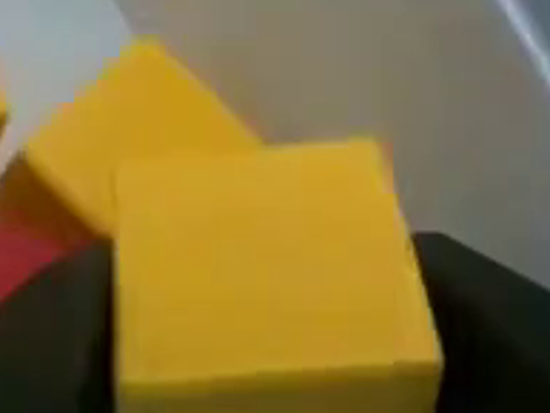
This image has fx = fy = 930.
The depth of point (35,303) is 9 cm.
Along the camera's viewing axis, point (35,326) is 8 cm out.
The picture puts point (460,257) at a depth of 10 cm.
Point (434,408) sits 9 cm from the camera.
